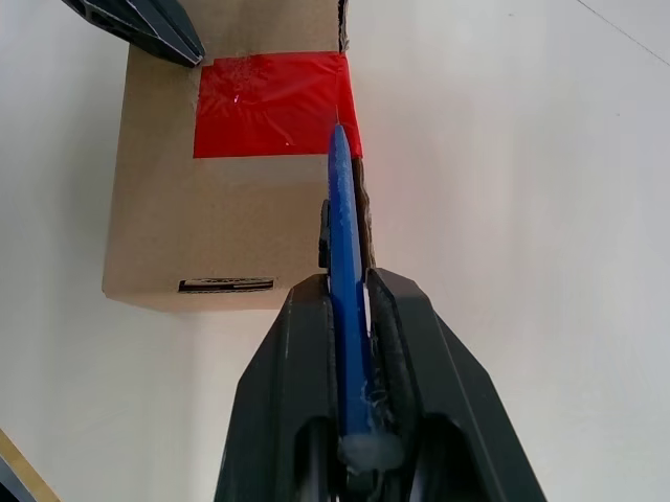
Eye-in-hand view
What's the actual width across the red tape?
59 mm
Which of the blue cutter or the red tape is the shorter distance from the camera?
The blue cutter
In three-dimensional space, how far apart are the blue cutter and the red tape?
88 mm
